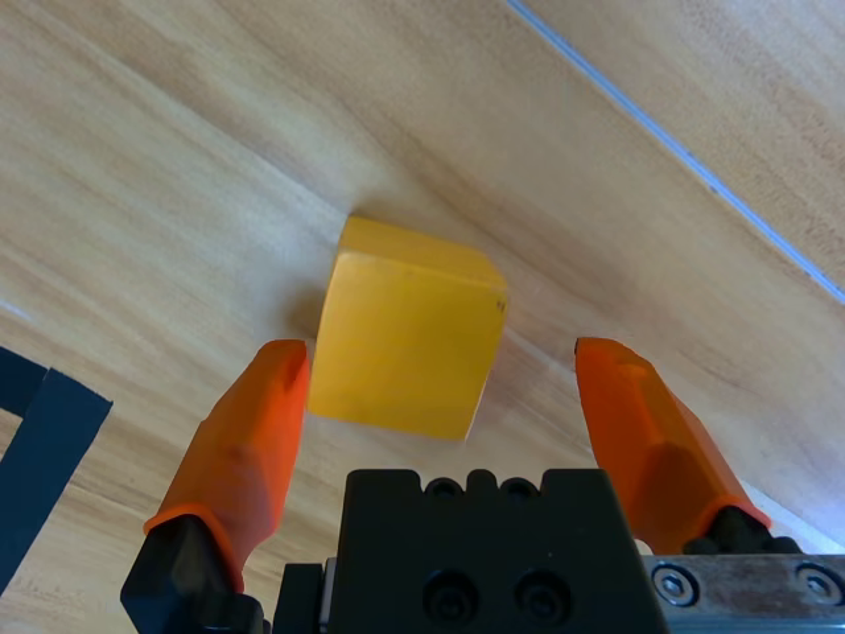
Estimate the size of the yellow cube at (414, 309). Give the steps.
True size ~ 5.0 cm
Endpoints: (385, 426), (433, 237)
Size in the image = sqrt((433 - 385)**2 + (426 - 237)**2) = 195 px
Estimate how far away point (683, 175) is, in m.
0.143
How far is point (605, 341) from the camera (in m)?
0.140
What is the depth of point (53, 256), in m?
0.139
